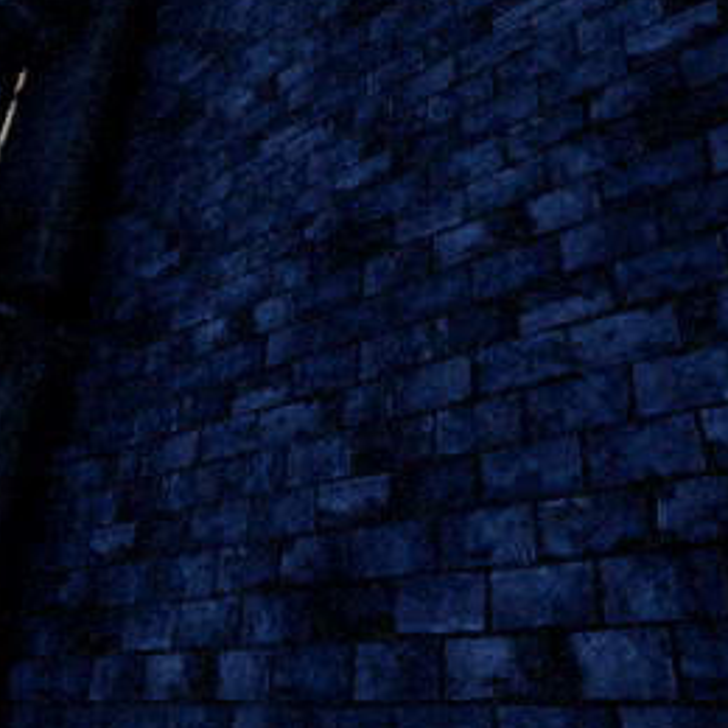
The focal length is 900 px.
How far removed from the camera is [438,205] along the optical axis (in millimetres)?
3803

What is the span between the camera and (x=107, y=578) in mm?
4403

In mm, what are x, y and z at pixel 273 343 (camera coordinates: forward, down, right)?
(4199, -121, -437)

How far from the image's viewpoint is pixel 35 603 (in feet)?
15.5

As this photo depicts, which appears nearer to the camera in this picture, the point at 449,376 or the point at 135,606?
the point at 449,376

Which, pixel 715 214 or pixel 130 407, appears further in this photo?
pixel 130 407

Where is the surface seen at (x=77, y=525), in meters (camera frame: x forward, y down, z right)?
(4.71, 0.78, -1.48)

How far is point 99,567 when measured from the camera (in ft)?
14.7

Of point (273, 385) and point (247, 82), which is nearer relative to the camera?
point (273, 385)

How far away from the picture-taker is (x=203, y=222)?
494 centimetres

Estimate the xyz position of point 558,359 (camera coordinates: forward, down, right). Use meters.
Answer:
(3.21, -0.05, 0.64)

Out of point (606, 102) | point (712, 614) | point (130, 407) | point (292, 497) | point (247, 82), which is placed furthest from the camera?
point (247, 82)

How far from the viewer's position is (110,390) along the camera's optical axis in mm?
4951

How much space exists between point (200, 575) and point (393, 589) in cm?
103

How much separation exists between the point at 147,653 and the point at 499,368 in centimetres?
197

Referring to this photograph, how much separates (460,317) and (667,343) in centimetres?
81

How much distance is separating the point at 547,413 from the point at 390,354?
2.48ft

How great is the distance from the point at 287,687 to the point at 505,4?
2.94 metres

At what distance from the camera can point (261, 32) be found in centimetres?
527

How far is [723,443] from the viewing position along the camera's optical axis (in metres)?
2.79

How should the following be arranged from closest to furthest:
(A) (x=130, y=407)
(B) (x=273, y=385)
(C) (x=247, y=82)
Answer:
(B) (x=273, y=385) < (A) (x=130, y=407) < (C) (x=247, y=82)

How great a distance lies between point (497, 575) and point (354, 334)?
1.17m

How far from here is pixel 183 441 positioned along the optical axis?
4.39 m
